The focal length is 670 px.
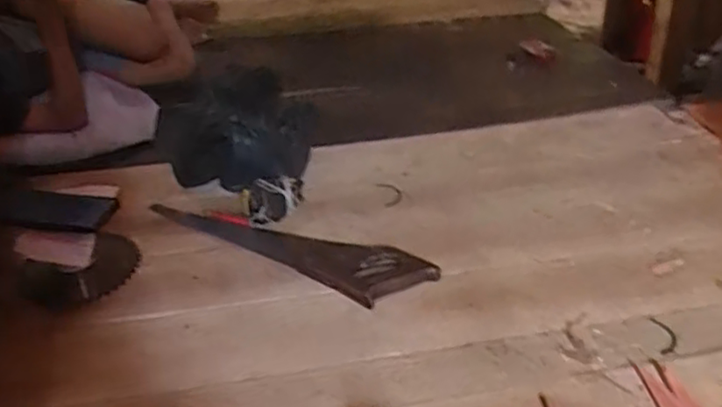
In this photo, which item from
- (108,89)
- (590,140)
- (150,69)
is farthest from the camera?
(150,69)

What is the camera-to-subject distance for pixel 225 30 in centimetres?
182.9

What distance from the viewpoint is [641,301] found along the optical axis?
0.886 meters

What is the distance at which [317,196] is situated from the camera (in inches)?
43.52

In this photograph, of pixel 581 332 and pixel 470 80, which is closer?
pixel 581 332

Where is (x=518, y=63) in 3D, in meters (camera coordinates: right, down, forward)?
(0.374, -0.332, 1.599)

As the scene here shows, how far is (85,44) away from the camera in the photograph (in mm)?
1572

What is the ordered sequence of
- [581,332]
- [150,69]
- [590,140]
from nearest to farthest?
1. [581,332]
2. [590,140]
3. [150,69]

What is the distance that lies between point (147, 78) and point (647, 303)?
4.086 feet

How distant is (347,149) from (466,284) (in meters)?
0.415

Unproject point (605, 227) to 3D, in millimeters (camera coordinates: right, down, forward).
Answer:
(372, 37, 1022)

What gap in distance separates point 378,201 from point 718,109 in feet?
2.429

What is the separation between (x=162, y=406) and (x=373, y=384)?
248mm

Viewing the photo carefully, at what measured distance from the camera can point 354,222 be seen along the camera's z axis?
3.473 feet

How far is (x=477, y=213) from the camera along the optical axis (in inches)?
41.62

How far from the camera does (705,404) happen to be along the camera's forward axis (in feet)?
2.442

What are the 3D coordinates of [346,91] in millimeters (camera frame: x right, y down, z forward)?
(-29, -223, 1343)

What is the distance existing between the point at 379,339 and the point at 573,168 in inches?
20.86

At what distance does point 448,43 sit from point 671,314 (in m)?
0.854

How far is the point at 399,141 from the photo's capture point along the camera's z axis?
4.171 feet

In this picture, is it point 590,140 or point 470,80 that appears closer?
point 590,140

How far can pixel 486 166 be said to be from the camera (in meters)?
1.167
